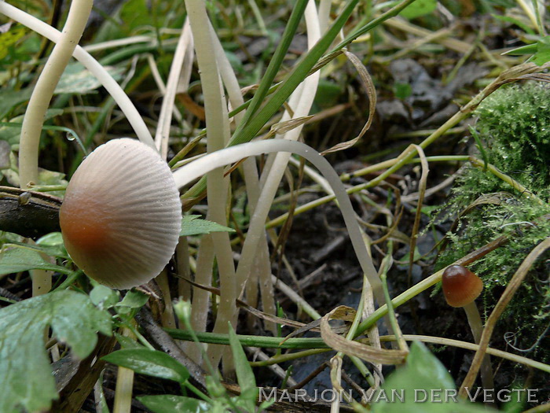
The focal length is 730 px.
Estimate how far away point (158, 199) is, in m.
0.117
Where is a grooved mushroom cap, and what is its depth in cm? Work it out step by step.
Position in the image: (121, 215)
Edges: (118, 287), (126, 138)
Span in the image = √((126 − 118)² + (287 − 138)²) = 149 px
Physical span ≈ 2.4 cm
Distance = focal length × physical span ÷ span in the image = 730 × 2.4 ÷ 149 = 11.8 cm
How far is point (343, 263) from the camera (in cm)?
18.6
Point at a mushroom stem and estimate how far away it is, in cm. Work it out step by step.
Position in the image: (477, 337)
Edges: (470, 303), (490, 389)
Span in the image = √((490 − 470)² + (389 − 303)²) = 88 px
Physical span ≈ 1.6 cm
Distance = focal length × physical span ÷ span in the image = 730 × 1.6 ÷ 88 = 13.3 cm
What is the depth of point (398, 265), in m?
0.168
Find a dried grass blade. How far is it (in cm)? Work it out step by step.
Position in the image: (371, 103)
Edges: (350, 146), (366, 68)
Span in the image = √((366 − 350)² + (146 − 68)²) = 80 px
Physical span ≈ 1.6 cm
Distance = focal length × physical span ÷ span in the image = 730 × 1.6 ÷ 80 = 14.6 cm
